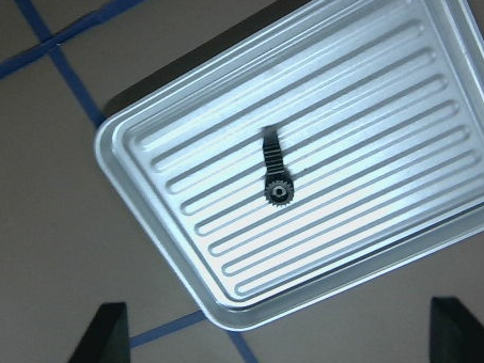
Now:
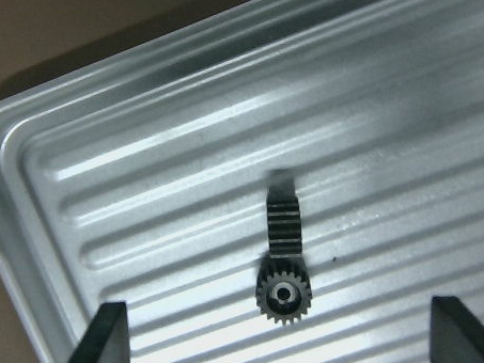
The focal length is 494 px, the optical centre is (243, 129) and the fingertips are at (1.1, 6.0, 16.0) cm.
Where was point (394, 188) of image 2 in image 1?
[332, 127]
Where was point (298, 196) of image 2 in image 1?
[279, 139]
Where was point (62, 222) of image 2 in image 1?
[153, 172]
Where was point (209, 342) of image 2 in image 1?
[243, 223]
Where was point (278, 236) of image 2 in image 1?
[270, 163]
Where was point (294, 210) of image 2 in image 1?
[276, 149]
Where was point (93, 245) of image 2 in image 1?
[172, 181]
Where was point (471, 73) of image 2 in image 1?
[366, 58]
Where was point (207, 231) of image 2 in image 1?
[233, 165]
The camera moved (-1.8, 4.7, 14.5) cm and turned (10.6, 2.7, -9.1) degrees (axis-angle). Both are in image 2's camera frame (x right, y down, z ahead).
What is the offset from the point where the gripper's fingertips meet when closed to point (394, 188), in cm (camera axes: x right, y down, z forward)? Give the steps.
In image 1: (332, 127)
Lens distortion: small
Without the rotation = (332, 127) rotated by (-10.6, -2.7, 9.1) degrees = (302, 231)
Parallax in x = 302 - 394 = -92 px
Pixels from centre = 302 - 243 = 59 px
Depth = (focal length × move right - pixels from centre × move ahead) / parallax = (494 × (-1.8) - 59 × 14.5) / (-92) = (-889.2 - 855.5) / (-92) = -1744.7 / (-92) = 19.0 cm
Right of the camera = (x - centre x) × depth / focal length = (394 - 243) × 19.0 / 494 = 5.8 cm
Down from the camera = (y - centre y) × depth / focal length = (188 - 129) × 19.0 / 494 = 2.3 cm
From the fingertips = (right, down, depth) - fingertips = (5.8, 2.3, 19.0) - (1.1, 6.0, 16.0) = (4.7, -3.7, 3.0) cm
Between the fingers? no
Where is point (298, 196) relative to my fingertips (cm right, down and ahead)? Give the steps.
In image 1: (279, 139)
Lens distortion: small
Without the rotation = (279, 139) rotated by (-10.6, -2.7, 9.1) degrees = (247, 235)
Parallax in x = 247 - 298 = -51 px
Pixels from centre = 247 - 243 = 4 px
Depth = (focal length × move right - pixels from centre × move ahead) / parallax = (494 × (-1.8) - 4 × 14.5) / (-51) = (-889.2 - 58) / (-51) = -947.2 / (-51) = 18.6 cm
Right of the camera = (x - centre x) × depth / focal length = (298 - 243) × 18.6 / 494 = 2.1 cm
Down from the camera = (y - centre y) × depth / focal length = (196 - 129) × 18.6 / 494 = 2.5 cm
From the fingertips = (right, down, depth) - fingertips = (2.1, 2.5, 18.6) - (1.1, 6.0, 16.0) = (1.0, -3.5, 2.6) cm
Between the fingers? no
